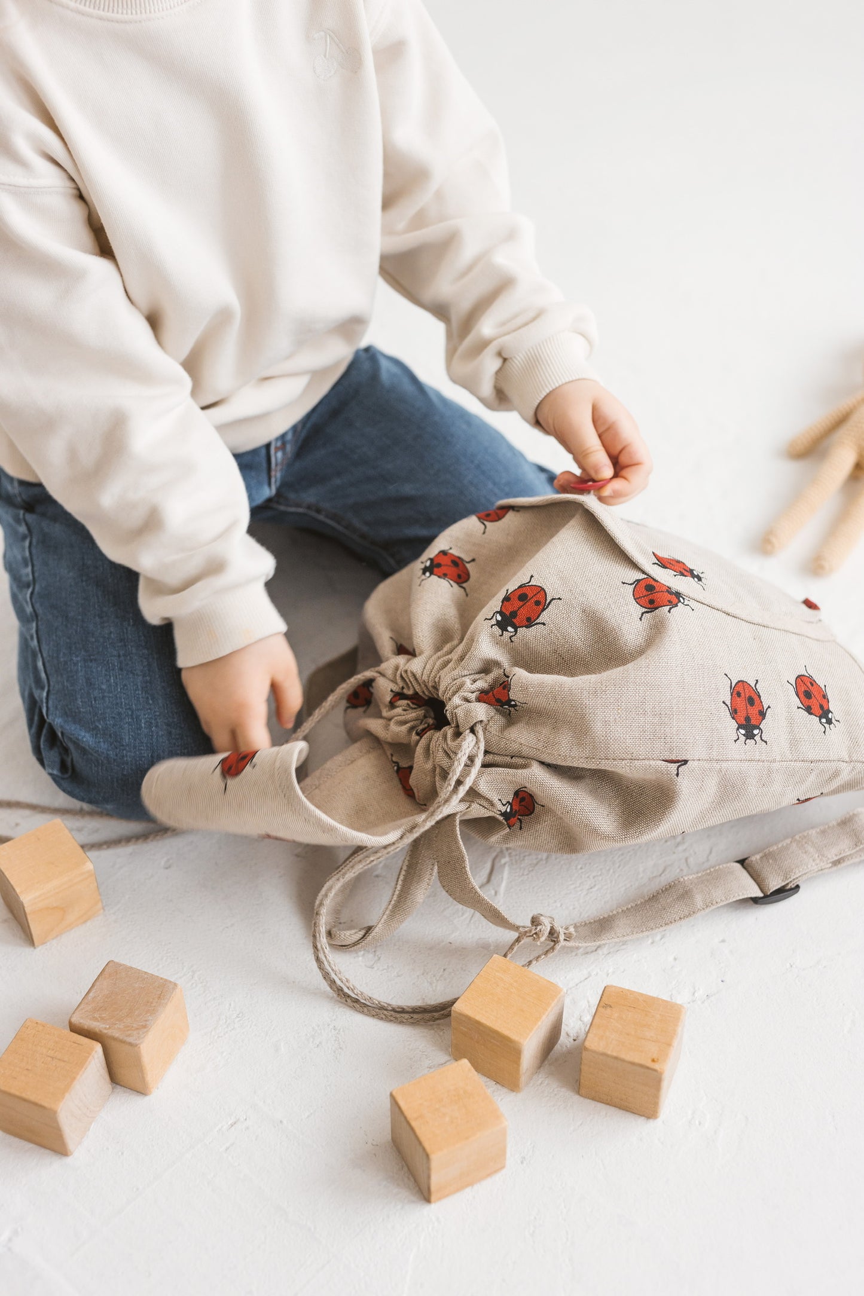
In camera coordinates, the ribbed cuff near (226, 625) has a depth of 97.5 cm.
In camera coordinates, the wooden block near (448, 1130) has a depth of 82.9 cm.
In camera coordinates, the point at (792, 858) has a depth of 96.4 cm.
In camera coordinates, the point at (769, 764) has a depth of 92.1 cm.
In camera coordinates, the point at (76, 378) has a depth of 94.1 cm.
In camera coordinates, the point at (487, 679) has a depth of 92.1 cm.
